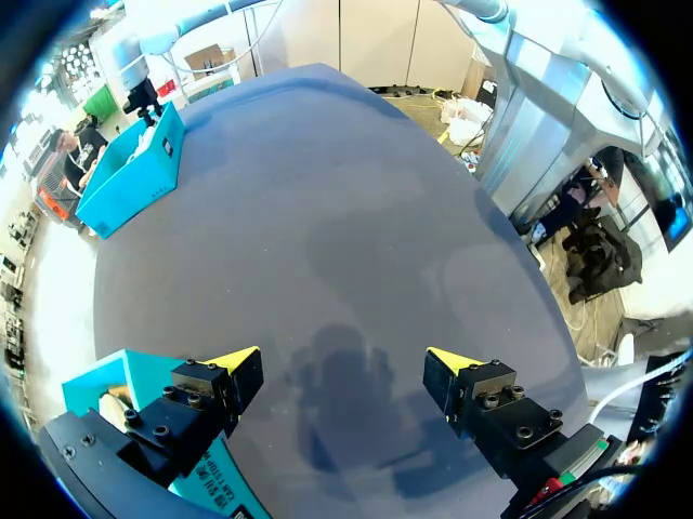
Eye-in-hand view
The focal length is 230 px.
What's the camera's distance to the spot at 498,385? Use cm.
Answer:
6.2
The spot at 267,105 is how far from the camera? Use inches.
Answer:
22.5
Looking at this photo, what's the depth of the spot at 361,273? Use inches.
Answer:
13.3
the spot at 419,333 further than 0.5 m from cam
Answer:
nope
